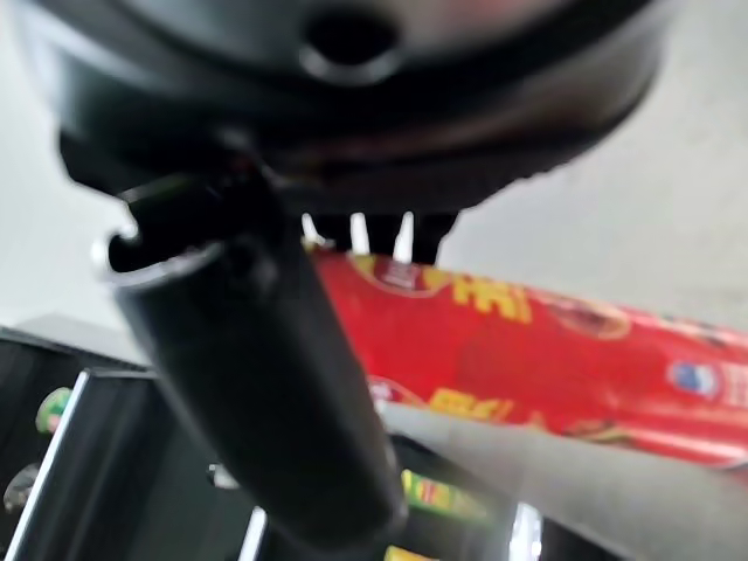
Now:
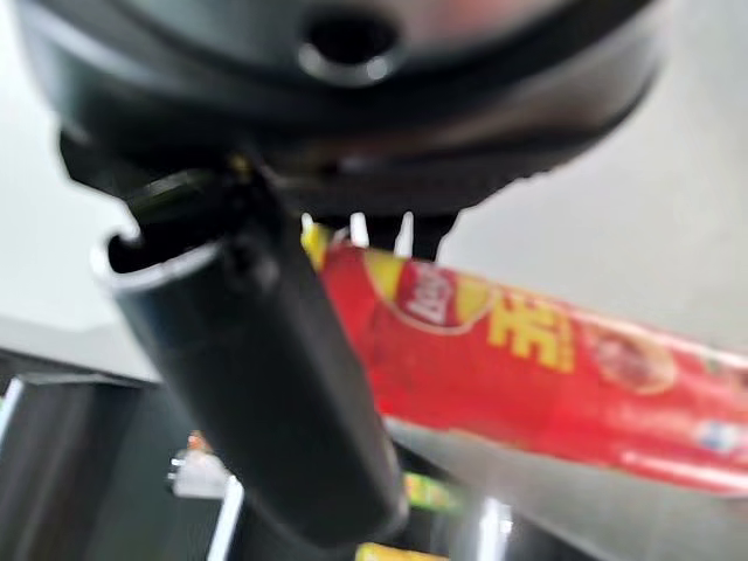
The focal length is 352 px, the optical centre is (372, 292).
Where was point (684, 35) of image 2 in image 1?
[680, 49]
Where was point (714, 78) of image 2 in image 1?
[703, 89]
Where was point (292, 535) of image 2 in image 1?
on the gripper
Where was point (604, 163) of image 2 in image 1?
[611, 169]
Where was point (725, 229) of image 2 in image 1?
[705, 229]
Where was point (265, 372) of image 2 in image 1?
on the gripper
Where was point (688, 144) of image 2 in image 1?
[680, 151]
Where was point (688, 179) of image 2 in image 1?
[679, 183]
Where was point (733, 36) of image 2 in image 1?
[719, 49]
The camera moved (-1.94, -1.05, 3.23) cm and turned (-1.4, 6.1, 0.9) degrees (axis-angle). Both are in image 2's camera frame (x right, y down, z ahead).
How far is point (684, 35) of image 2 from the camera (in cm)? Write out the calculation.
In image 1: (680, 49)
Lens distortion: small
With the camera's turn undone = (680, 49) rotated by (1.4, -6.1, -0.9) degrees = (620, 52)
Shift in x = 620 − 684 = -64 px
Pixels from centre = 620 − 372 = 248 px
Depth = (focal length × move right − pixels from centre × move ahead) / shift = (352 × (-1.94) − 248 × 3.23) / (-64) = (-682.88 − 801.04) / (-64) = -1483.92 / (-64) = 23.2 cm
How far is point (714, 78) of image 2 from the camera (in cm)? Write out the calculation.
In image 1: (703, 89)
Lens distortion: small
With the camera's turn undone = (703, 89) rotated by (1.4, -6.1, -0.9) degrees = (640, 91)
Shift in x = 640 − 714 = -74 px
Pixels from centre = 640 − 372 = 268 px
Depth = (focal length × move right − pixels from centre × move ahead) / shift = (352 × (-1.94) − 268 × 3.23) / (-74) = (-682.88 − 865.64) / (-74) = -1548.52 / (-74) = 20.9 cm
